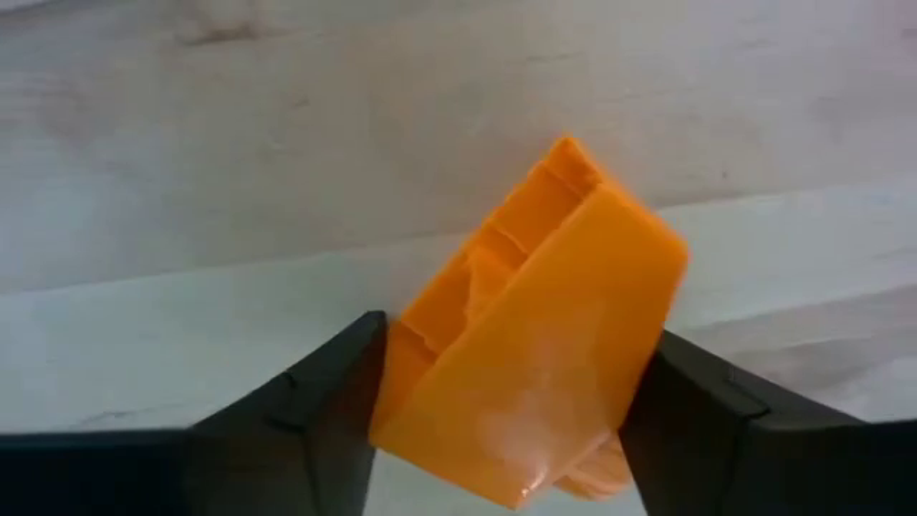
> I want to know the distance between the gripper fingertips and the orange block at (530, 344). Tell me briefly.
The gap between the jaw tips and the orange block at (530, 344) is about 2.6 cm.
